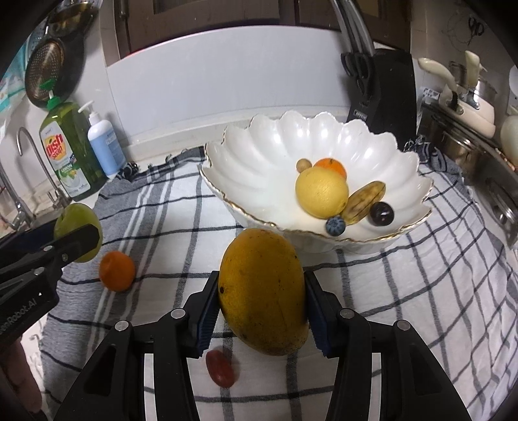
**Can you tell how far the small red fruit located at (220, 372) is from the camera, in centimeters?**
11.5

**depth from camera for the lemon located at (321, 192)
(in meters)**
0.187

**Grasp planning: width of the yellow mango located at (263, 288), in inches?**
1.8

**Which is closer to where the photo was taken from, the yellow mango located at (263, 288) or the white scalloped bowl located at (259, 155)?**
yellow mango

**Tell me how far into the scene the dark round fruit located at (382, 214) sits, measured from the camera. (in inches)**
7.4

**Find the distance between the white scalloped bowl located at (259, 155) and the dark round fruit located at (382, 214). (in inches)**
7.9

